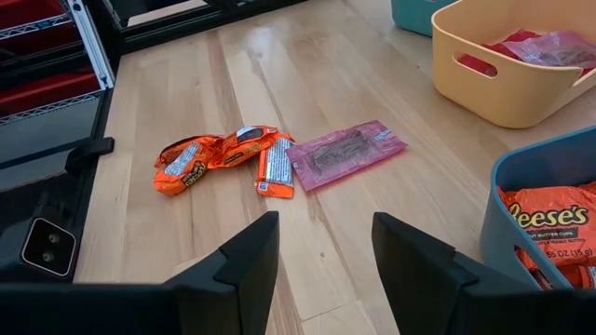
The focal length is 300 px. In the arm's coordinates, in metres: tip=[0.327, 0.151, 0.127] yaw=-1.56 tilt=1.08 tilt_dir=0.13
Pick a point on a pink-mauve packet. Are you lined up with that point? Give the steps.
Pink-mauve packet: at (326, 158)
Spot straight below the gripper: (358, 319)
Error right in the picture ≈ -0.013 m
Error up in the picture ≈ 0.152 m
Picture right, in the arm's axes = (cos(yaw), sin(yaw)) = (cos(-1.56), sin(-1.56)) = (0.011, -1.000)
Picture up, in the arm's axes = (-sin(yaw), cos(yaw)) = (1.000, 0.011)
Move = error right × picture right + error up × picture up = -0.013 × (0.011, -1.000) + 0.152 × (1.000, 0.011) = (0.152, 0.015) m
New position = tip + move = (0.327, 0.151) + (0.152, 0.015) = (0.479, 0.166) m
Length of the move = √(0.152² + 0.015²) = 0.153 m
Lined up (within 0.02 m)? 0.153 ≥ 0.02, so no
